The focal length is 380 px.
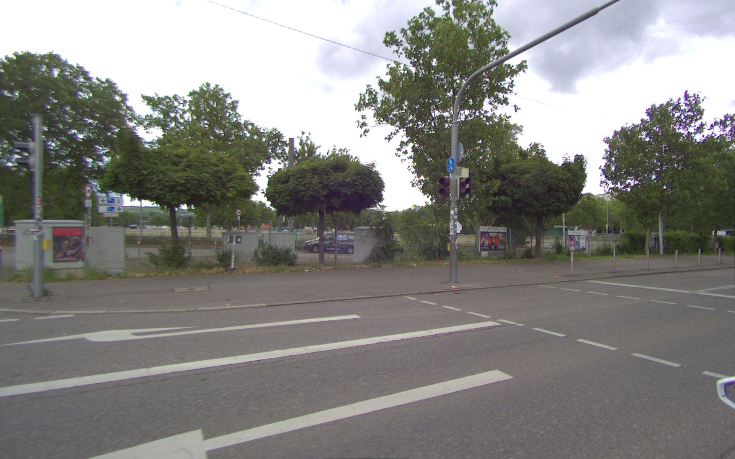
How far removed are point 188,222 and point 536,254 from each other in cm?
1606

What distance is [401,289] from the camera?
9.28 meters

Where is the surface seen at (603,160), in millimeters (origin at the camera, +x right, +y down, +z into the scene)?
(15809, -4688, 25541)

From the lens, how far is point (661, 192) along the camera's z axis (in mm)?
23234

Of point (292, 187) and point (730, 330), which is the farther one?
point (292, 187)

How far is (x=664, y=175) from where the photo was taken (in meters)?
23.1

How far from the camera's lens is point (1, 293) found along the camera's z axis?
294 inches

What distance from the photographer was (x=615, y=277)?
1337 centimetres

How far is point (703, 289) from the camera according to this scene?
411 inches

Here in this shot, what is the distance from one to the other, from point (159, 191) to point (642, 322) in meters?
11.1

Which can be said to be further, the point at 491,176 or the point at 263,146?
the point at 263,146

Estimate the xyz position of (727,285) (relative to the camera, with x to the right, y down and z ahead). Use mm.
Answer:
(10831, 1536, 11422)

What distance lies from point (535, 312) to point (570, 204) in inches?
578

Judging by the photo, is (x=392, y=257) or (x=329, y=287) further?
(x=392, y=257)

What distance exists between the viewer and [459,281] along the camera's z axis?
1079cm

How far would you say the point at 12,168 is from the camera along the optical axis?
28.0 metres

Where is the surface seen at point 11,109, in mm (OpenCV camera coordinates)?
(-24358, -7979, 25561)

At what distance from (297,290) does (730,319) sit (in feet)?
27.2

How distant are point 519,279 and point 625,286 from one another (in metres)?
2.84

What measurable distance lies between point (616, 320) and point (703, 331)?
3.73 ft

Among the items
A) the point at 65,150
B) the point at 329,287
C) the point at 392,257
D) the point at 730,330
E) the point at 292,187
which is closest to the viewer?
the point at 730,330

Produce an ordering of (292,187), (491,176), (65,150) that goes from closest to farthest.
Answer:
(292,187)
(491,176)
(65,150)

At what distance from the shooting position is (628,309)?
744cm
